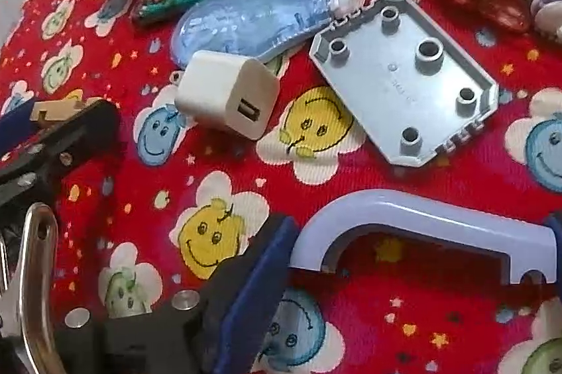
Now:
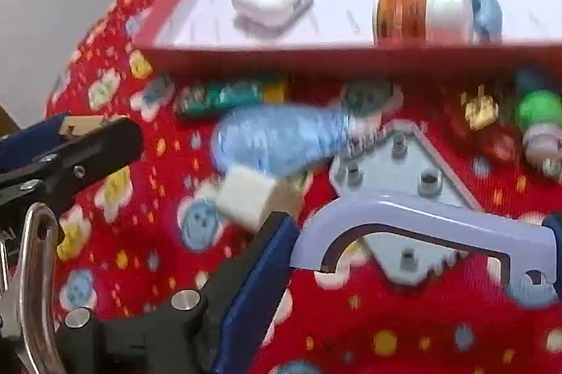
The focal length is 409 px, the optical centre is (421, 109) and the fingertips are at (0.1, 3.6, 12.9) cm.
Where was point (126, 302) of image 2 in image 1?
[79, 241]
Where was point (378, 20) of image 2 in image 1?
out of view
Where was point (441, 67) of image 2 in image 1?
out of view
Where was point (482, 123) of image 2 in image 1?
out of view
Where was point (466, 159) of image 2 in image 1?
[468, 29]
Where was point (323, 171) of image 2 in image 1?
[301, 51]
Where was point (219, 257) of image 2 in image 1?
[182, 169]
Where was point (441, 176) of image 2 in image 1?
[441, 46]
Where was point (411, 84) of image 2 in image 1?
out of view
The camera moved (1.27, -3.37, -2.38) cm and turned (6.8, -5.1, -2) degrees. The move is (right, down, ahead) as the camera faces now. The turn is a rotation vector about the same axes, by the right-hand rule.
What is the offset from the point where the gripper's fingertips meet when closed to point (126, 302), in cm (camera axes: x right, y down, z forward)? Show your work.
Match in image 1: (79, 241)
Lens distortion: too large to triangulate
Depth by eye: about 16.0 cm
Right of the camera: about -16.0 cm
Down from the camera: about 10.5 cm
From the fingertips = (right, down, depth) - fingertips = (-16.0, 10.5, 16.0) - (0.1, 3.6, 12.9) = (-16.1, 6.9, 3.1) cm
Is that point where the fingertips would close? no
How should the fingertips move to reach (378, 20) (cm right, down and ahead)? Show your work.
Match in image 1: out of view, so can't triangulate
Depth by eye: about 18.6 cm
Right of the camera = (x - centre x) * depth / focal length = (378 - 421) * 18.6 / 409 = -2.0 cm
Down from the camera = (y - centre y) * depth / focal length = (20 - 109) * 18.6 / 409 = -4.0 cm
From the fingertips = (right, down, depth) - fingertips = (-2.0, -4.0, 18.6) - (0.1, 3.6, 12.9) = (-2.1, -7.6, 5.7) cm
Is that point where the fingertips would close? no
